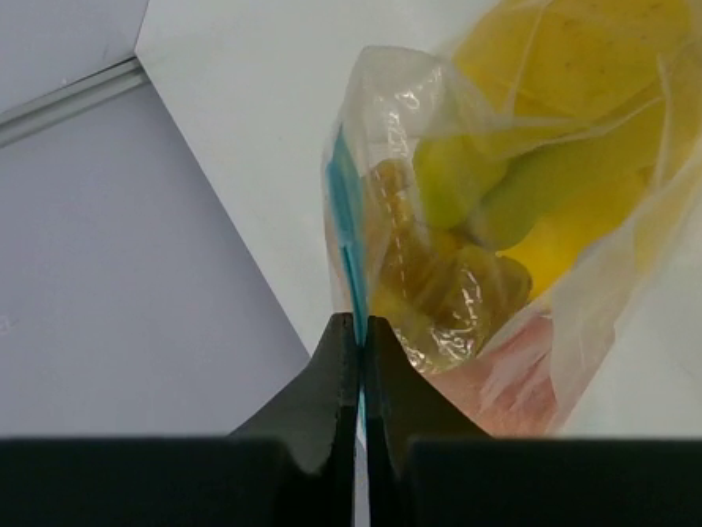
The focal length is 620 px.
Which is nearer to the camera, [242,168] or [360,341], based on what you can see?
[360,341]

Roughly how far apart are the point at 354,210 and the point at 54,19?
0.510m

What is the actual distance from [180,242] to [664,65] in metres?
0.691

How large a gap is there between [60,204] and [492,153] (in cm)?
69.8

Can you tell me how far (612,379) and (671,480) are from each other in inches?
13.06

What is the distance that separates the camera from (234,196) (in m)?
0.716

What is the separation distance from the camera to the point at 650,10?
0.571ft

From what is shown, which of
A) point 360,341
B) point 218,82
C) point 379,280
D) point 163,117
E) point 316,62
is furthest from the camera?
point 163,117

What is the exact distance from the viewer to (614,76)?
16.6cm

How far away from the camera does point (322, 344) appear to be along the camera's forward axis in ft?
0.394

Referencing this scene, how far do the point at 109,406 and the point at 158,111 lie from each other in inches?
14.54

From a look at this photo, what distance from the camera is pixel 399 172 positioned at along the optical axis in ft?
0.488

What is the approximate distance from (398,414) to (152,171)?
2.474 ft

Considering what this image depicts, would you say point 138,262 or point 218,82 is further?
point 138,262

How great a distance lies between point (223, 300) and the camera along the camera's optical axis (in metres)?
0.811

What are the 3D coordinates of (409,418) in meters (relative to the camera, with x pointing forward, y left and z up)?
(0.084, -0.008, -0.021)

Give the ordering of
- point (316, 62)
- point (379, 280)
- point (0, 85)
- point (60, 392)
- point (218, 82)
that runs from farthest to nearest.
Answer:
point (60, 392)
point (0, 85)
point (218, 82)
point (316, 62)
point (379, 280)

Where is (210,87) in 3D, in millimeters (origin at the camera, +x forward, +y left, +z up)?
(595, 135, 170)

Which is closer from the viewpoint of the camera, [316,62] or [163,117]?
[316,62]

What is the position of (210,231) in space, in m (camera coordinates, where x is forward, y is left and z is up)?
(0.809, 0.182, 0.042)

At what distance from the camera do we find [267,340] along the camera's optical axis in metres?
0.833

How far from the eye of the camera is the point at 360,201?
5.81 inches

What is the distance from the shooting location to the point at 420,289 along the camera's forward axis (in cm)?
14.9
